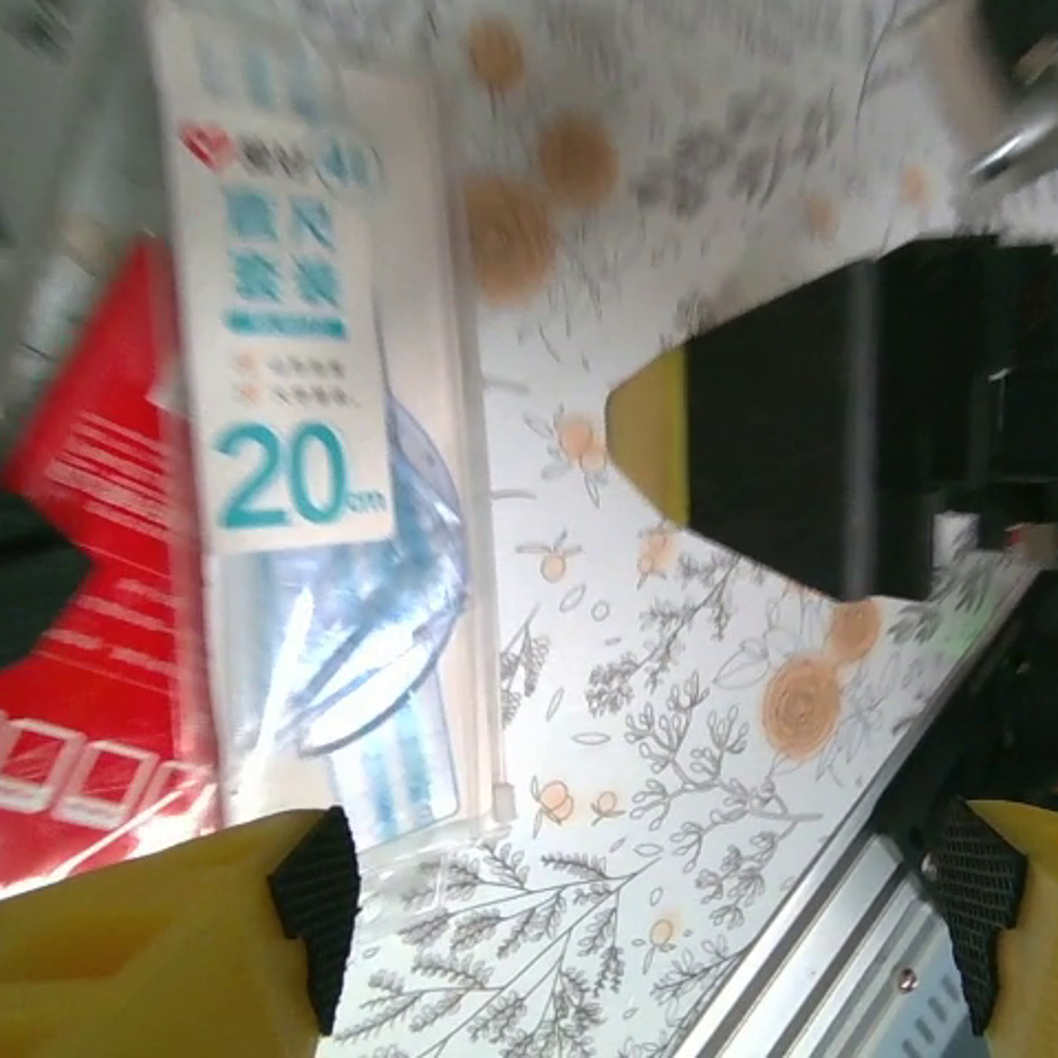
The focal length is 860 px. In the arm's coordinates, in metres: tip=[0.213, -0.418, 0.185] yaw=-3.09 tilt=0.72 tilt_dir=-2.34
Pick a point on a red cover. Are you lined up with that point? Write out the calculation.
Red cover: at (84, 596)
Where the gripper would land if lowered vertically: (323, 673)
Error right in the picture ≈ -0.053 m
Error up in the picture ≈ 0.023 m
Picture right, in the arm's axes = (cos(yaw), sin(yaw)) = (cos(-3.09), sin(-3.09)) = (-0.999, -0.052)
Picture up, in the arm's axes = (-sin(yaw), cos(yaw)) = (0.052, -0.999)
Move = error right × picture right + error up × picture up = -0.053 × (-0.999, -0.052) + 0.023 × (0.052, -0.999) = (0.054, -0.020) m
Goal = tip + move = (0.213, -0.418) + (0.054, -0.020) = (0.267, -0.438) m
Distance to move = √(0.054² + (-0.020)²) = 0.058 m
Lined up (within 0.02 m)? 0.058 ≥ 0.02, so no
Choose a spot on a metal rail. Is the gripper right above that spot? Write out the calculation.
Metal rail: at (845, 970)
Where the gripper would land if lowered vertically: (323, 673)
Error right in the picture ≈ 0.205 m
Error up in the picture ≈ -0.140 m
Picture right, in the arm's axes = (cos(yaw), sin(yaw)) = (cos(-3.09), sin(-3.09)) = (-0.999, -0.052)
Picture up, in the arm's axes = (-sin(yaw), cos(yaw)) = (0.052, -0.999)
Move = error right × picture right + error up × picture up = 0.205 × (-0.999, -0.052) + (-0.140) × (0.052, -0.999) = (-0.212, 0.129) m
Goal = tip + move = (0.213, -0.418) + (-0.212, 0.129) = (0.001, -0.289) m
Distance to move = √((-0.212)² + 0.129²) = 0.248 m
Lined up (within 0.02 m)? 0.248 ≥ 0.02, so no
